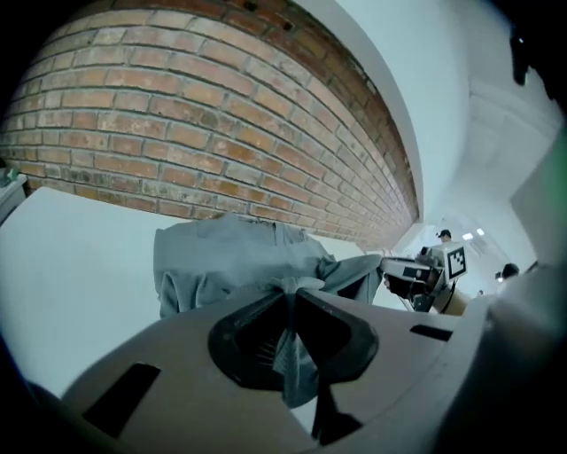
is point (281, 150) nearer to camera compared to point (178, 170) Nope.
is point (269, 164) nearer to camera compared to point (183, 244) Nope.
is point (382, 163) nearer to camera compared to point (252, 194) Nope.
